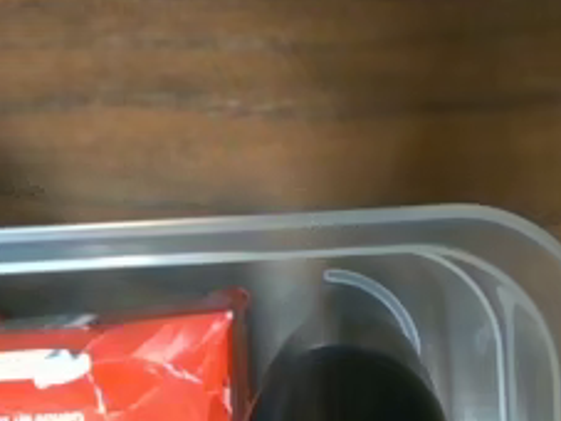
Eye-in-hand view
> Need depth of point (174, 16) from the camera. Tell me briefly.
Approximately 20.7cm.
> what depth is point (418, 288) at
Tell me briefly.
Approximately 20.1cm.
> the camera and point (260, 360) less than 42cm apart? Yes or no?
Yes
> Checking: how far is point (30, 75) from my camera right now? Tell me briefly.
Maybe 21.2cm.
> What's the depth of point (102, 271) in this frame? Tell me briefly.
Maybe 20.8cm.
